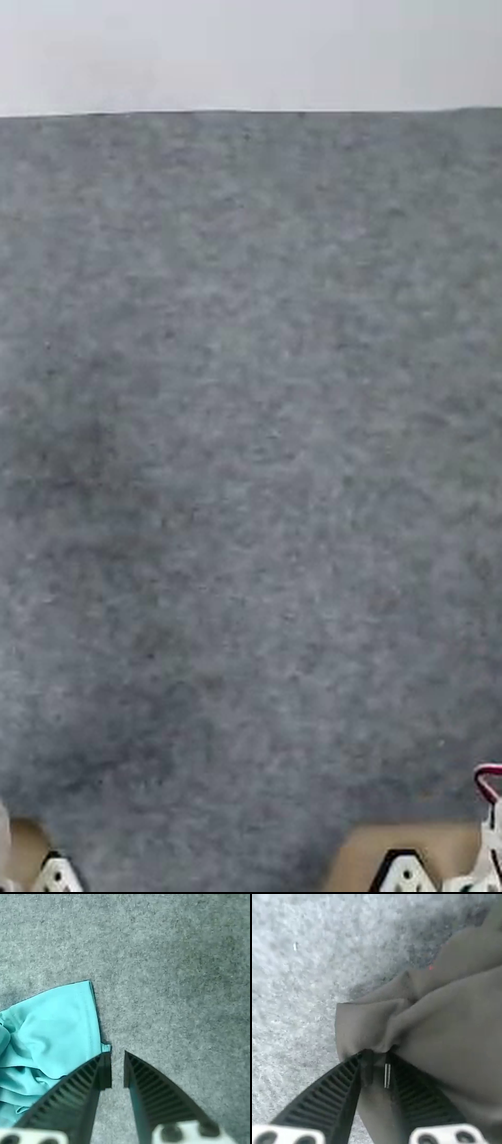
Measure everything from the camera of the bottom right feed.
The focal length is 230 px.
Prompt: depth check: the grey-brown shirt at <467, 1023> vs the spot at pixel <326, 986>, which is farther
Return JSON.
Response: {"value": "spot at pixel <326, 986>"}

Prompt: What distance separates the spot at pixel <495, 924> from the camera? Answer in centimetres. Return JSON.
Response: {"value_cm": 9.7}

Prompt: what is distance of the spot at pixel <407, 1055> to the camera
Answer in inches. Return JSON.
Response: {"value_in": 4.8}

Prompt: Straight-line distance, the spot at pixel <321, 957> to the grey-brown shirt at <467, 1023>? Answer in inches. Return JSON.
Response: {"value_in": 3.2}

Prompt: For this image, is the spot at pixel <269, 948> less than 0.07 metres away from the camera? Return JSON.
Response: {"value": false}

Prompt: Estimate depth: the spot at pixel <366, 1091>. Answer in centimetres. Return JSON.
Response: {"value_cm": 13.0}

